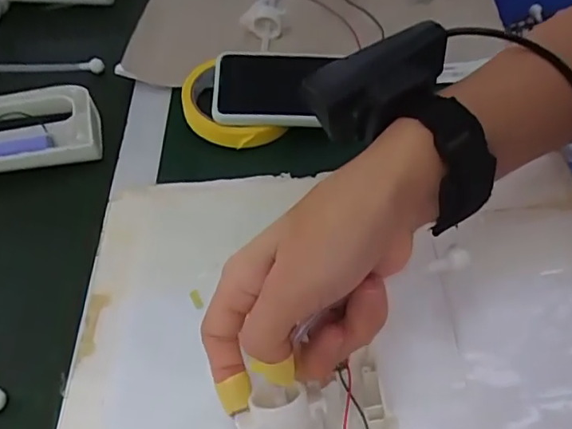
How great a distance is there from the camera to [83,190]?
0.47m

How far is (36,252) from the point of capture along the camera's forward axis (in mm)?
449

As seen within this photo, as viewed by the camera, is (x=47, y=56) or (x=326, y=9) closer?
(x=326, y=9)

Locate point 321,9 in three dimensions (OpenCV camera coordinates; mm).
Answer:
(39, -218, 582)

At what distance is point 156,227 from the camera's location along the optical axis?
1.343 feet

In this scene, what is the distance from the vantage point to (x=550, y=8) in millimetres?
647

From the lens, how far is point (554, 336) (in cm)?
32.1

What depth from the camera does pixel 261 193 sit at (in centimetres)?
41.6

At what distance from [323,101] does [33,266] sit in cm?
29.5

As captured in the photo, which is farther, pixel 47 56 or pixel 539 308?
pixel 47 56

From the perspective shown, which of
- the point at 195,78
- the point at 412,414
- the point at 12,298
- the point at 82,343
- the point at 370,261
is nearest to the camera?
the point at 370,261

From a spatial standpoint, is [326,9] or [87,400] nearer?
[87,400]

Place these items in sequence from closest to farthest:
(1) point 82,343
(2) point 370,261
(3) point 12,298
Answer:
(2) point 370,261 → (1) point 82,343 → (3) point 12,298

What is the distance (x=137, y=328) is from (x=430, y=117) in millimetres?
227

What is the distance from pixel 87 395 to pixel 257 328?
0.516 ft

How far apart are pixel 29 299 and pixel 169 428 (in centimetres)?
18.1

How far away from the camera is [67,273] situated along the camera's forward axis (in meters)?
0.44

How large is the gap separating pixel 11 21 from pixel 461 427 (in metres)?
0.67

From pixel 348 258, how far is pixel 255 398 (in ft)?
0.29

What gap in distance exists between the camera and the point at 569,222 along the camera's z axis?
14.39 inches

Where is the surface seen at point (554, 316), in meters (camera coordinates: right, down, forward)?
(0.165, 0.063, 0.327)

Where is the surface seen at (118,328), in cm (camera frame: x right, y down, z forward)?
(-10.5, 7.2, 35.7)

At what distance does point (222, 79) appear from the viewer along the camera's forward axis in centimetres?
45.5
